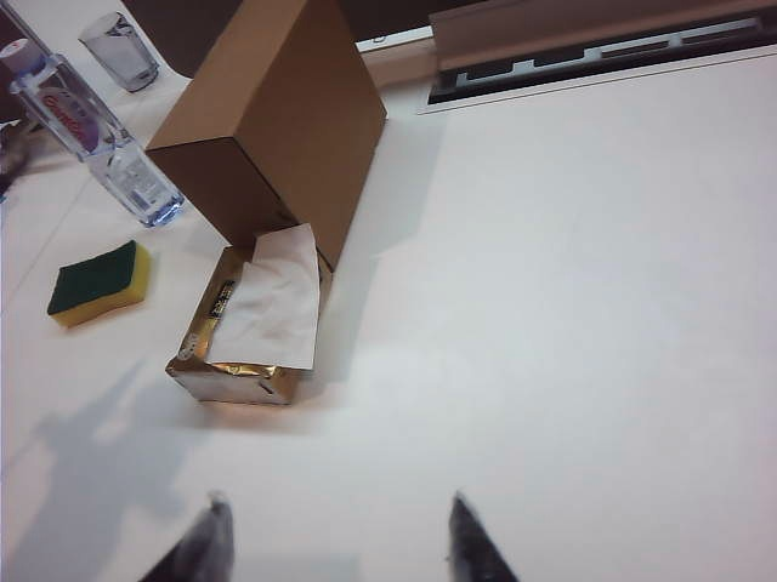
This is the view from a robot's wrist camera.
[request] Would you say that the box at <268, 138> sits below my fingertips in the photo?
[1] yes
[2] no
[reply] [2]
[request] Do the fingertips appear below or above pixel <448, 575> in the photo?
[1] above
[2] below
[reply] [1]
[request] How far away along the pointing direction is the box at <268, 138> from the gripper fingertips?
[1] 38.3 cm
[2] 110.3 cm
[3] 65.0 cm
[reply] [1]
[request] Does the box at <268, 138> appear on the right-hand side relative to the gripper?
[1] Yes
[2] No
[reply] [2]
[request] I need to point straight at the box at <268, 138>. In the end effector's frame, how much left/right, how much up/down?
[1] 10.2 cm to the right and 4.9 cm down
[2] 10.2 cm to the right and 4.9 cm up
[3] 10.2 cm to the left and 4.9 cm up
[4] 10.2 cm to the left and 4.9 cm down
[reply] [4]
